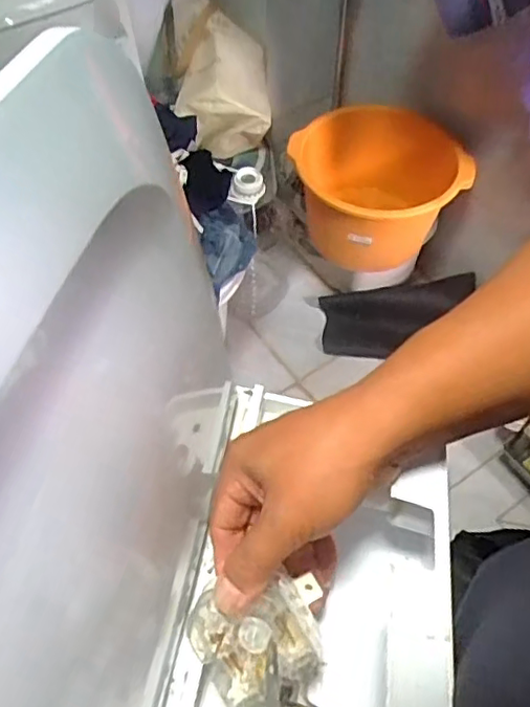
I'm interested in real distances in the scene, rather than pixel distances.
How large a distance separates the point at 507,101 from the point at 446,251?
0.33 m

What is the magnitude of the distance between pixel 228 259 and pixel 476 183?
1.674ft

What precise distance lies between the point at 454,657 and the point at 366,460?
0.11 metres

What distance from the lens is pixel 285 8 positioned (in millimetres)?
1084

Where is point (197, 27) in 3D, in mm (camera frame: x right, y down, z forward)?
(-128, -620, 1106)

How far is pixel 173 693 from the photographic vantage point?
390 mm

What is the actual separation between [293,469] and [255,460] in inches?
1.16

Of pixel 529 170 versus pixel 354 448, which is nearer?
pixel 354 448

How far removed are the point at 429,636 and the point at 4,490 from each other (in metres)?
0.26

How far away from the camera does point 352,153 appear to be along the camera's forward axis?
3.982 feet

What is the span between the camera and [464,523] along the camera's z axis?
1.35 m

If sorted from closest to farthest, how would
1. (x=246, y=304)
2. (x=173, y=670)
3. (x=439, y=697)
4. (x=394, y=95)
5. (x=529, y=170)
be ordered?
(x=439, y=697), (x=173, y=670), (x=529, y=170), (x=394, y=95), (x=246, y=304)

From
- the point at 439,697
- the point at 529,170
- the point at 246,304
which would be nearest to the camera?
the point at 439,697

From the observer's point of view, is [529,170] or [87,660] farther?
[529,170]

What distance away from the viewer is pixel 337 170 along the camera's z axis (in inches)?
49.85

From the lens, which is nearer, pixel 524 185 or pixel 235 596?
pixel 235 596

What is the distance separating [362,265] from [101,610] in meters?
1.00

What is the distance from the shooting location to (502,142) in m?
1.25

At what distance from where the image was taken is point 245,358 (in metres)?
1.37

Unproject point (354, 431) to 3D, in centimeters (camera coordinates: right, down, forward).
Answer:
(4.6, 3.9, 32.3)

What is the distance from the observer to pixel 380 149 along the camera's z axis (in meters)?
1.20

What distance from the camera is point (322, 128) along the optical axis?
1.15 m

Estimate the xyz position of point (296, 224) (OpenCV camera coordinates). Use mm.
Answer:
(77, -310, 1448)
